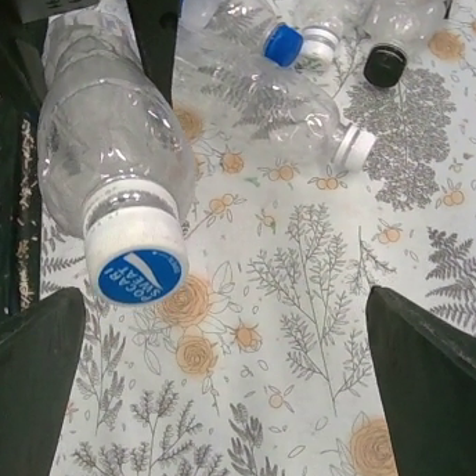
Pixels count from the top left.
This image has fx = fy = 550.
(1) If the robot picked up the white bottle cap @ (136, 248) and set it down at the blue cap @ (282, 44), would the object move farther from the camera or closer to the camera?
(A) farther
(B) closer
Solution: (A)
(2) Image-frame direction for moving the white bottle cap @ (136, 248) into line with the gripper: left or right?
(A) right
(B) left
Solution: (A)
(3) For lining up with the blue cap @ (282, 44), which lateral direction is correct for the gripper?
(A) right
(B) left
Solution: (A)
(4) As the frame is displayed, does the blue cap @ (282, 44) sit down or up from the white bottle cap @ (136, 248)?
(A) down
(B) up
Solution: (B)
